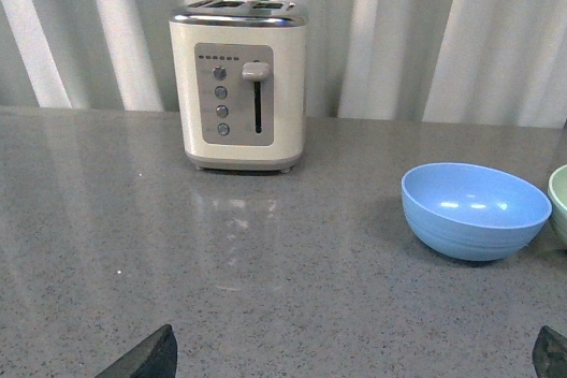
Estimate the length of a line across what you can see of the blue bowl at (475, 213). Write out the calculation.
Real size ≈ 12.3 cm
Edge pixels: (405, 212), (550, 212)
Apparent size = 550 − 405 = 145 px
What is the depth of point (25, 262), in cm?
36.8
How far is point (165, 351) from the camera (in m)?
0.093
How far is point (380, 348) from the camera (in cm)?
29.9
